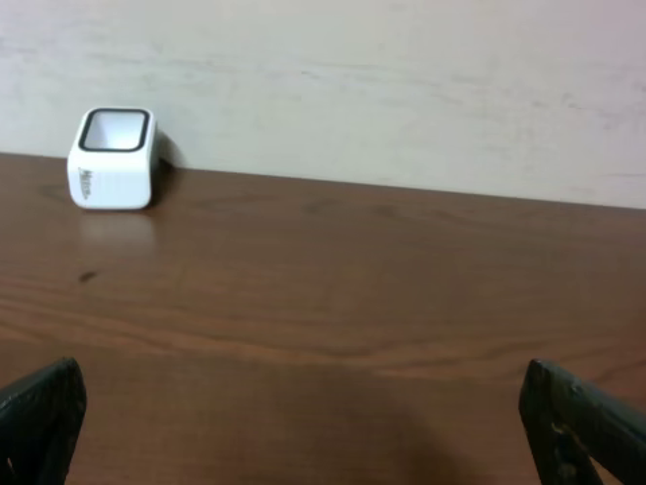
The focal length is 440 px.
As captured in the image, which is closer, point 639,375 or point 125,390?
point 125,390

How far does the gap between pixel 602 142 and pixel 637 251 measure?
151 millimetres

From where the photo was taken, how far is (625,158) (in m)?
0.59

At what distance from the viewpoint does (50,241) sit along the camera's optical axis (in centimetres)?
42.3

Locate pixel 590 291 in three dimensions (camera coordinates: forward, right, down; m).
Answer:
(0.446, 0.263, 0.049)

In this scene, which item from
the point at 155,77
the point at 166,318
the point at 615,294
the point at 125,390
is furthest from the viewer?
the point at 155,77

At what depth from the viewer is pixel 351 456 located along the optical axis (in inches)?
10.42

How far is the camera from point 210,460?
25.1 centimetres

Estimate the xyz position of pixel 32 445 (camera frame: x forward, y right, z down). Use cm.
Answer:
(7.8, -5.4, 3.8)

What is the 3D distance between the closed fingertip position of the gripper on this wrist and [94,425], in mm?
229

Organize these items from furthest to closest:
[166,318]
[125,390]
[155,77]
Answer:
[155,77] > [166,318] > [125,390]

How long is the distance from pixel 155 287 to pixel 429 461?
10.13 inches

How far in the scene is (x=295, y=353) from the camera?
331 mm

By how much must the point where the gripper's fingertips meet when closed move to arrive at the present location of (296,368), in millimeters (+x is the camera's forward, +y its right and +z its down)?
(224, -14, 57)

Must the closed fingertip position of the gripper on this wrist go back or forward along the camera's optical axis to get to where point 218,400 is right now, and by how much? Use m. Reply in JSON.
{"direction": "forward", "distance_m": 0.192}

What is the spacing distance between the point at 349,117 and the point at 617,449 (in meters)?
0.54

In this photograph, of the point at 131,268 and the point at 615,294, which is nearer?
the point at 131,268

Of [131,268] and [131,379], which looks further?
[131,268]

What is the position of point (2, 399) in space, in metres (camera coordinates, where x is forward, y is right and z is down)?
(0.075, -0.058, 0.028)

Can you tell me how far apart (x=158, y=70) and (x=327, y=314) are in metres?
0.39

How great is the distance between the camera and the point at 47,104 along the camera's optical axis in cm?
56.6

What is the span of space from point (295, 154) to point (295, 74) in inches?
4.09

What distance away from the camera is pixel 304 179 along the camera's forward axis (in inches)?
24.10

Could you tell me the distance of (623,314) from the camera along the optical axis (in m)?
0.42

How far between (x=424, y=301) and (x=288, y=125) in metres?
0.30

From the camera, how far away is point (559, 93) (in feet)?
1.81

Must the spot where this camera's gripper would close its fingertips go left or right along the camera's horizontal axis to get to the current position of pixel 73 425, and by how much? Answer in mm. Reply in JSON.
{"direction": "left", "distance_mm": 48}
